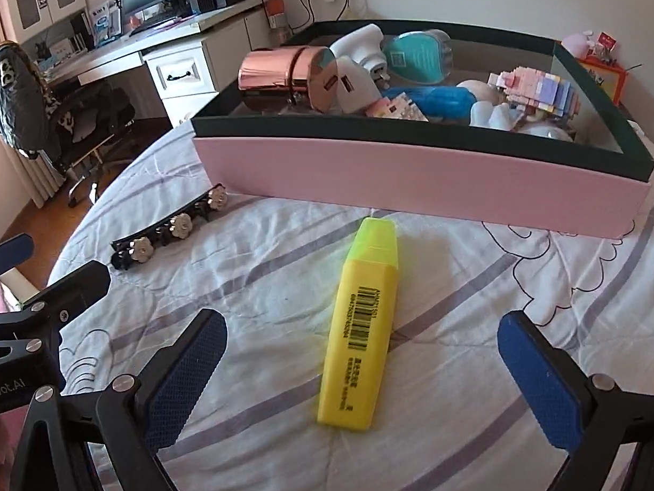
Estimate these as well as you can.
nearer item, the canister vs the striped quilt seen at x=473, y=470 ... the striped quilt
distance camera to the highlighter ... 0.13 metres
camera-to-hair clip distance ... 0.18 metres
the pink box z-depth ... 0.17 metres
